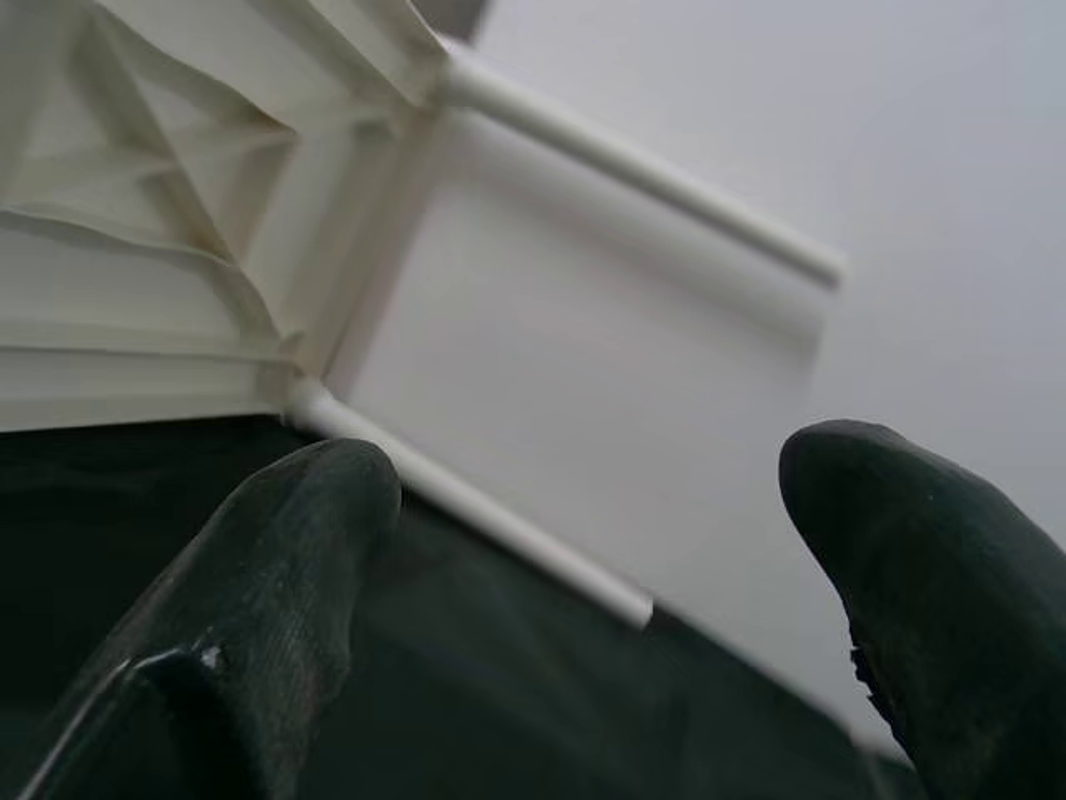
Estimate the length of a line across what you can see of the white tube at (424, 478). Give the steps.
Actual size ≈ 37.4 cm
Edge pixels: (292, 393), (647, 623)
Size in pixels = √((647 − 292)² + (623 − 393)²) = 423 px
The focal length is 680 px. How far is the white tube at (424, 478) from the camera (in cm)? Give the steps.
Depth = focal length × actual size / size in pixels = 680 × 37.4 / 423 = 60.1 cm
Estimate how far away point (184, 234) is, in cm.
39.5
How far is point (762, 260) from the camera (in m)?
0.563
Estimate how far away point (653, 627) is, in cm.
60.3
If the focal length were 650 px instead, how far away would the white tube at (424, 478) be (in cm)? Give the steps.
Depth = focal length × actual size / size in pixels = 650 × 37.4 / 423 = 57.5 cm
